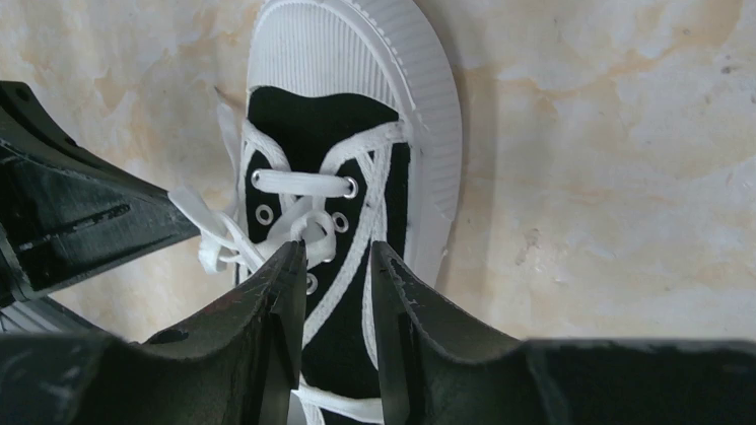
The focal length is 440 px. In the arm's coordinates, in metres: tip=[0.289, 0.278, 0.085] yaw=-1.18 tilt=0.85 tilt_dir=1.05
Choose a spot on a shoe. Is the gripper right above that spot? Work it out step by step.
Shoe: at (348, 159)
Spot straight below the gripper: (374, 229)
Offset right in the picture ≈ -0.012 m
Offset up in the picture ≈ 0.026 m
Picture right, in the arm's axes = (cos(yaw), sin(yaw)) = (cos(-1.18), sin(-1.18)) = (0.381, -0.925)
Picture up, in the arm's axes = (-sin(yaw), cos(yaw)) = (0.925, 0.381)
Move = offset right * picture right + offset up * picture up = -0.012 * (0.381, -0.925) + 0.026 * (0.925, 0.381) = (0.019, 0.021) m
Target = tip + move = (0.289, 0.278) + (0.019, 0.021) = (0.308, 0.299) m
Length of the move = sqrt(0.019^2 + 0.021^2) = 0.028 m
Lined up (within 0.02 m)? 0.028 >= 0.02, so no
